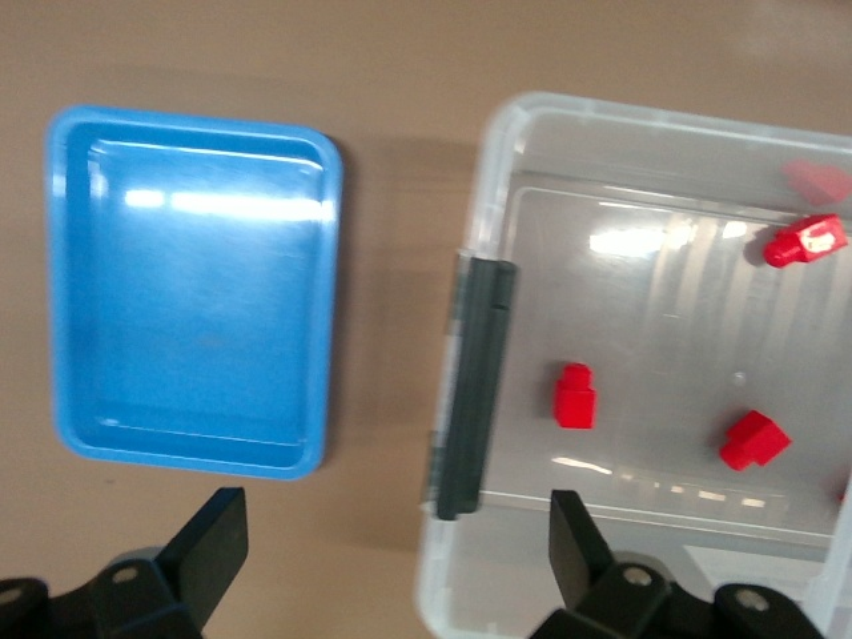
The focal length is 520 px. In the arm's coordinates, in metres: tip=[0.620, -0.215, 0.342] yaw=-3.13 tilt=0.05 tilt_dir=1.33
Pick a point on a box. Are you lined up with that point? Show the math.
Box: pixel (626, 220)
Going straight down, the gripper lands at: (424, 340)
Gap right in the image ~ 0.192 m
Gap up in the image ~ 0.111 m
Image right, in the arm's axes = (cos(yaw), sin(yaw)) = (cos(-3.13), sin(-3.13)) = (-1.000, -0.012)
Image up, in the arm's axes = (-sin(yaw), cos(yaw)) = (0.012, -1.000)
Move = gap right * image right + gap up * image up = 0.192 * (-1.000, -0.012) + 0.111 * (0.012, -1.000) = (-0.191, -0.113) m
Target = tip + move = (0.620, -0.215) + (-0.191, -0.113) = (0.429, -0.328) m
Length of the move = sqrt((-0.191)**2 + (-0.113)**2) = 0.222 m
Lined up (within 0.02 m)? 0.222 >= 0.02, so no
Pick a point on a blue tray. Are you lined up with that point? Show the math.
Blue tray: pixel (193, 225)
Going straight down, the gripper lands at: (424, 340)
Gap right in the image ~ -0.217 m
Gap up in the image ~ 0.117 m
Image right, in the arm's axes = (cos(yaw), sin(yaw)) = (cos(-3.13), sin(-3.13)) = (-1.000, -0.012)
Image up, in the arm's axes = (-sin(yaw), cos(yaw)) = (0.012, -1.000)
Move = gap right * image right + gap up * image up = -0.217 * (-1.000, -0.012) + 0.117 * (0.012, -1.000) = (0.218, -0.114) m
Target = tip + move = (0.620, -0.215) + (0.218, -0.114) = (0.838, -0.329) m
Length of the move = sqrt(0.218**2 + (-0.114)**2) = 0.246 m
Lined up (within 0.02 m)? 0.246 >= 0.02, so no
